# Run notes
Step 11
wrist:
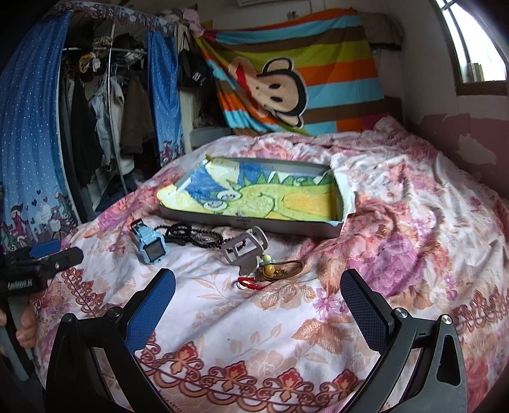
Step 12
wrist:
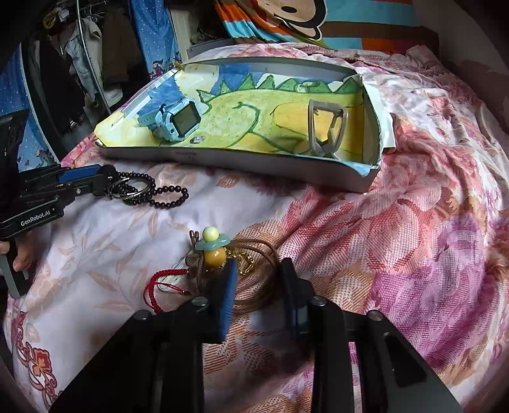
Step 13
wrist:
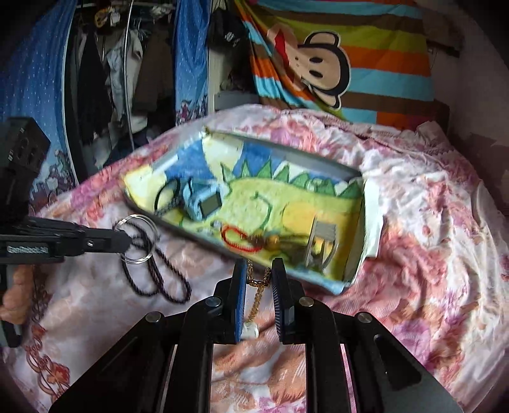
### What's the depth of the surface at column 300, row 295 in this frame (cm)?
8.3 centimetres

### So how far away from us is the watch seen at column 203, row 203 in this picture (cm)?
24.7 centimetres

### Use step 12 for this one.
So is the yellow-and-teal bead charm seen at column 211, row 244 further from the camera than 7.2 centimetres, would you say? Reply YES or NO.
YES

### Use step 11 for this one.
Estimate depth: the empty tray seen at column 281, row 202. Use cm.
40.1 centimetres

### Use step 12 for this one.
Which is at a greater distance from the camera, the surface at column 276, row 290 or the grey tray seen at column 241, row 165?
the grey tray seen at column 241, row 165

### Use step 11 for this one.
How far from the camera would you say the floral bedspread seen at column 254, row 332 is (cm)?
15.2 centimetres

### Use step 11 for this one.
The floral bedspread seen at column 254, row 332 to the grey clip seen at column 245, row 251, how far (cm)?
14.1 centimetres

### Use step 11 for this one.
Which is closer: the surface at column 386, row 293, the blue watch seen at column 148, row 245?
the surface at column 386, row 293

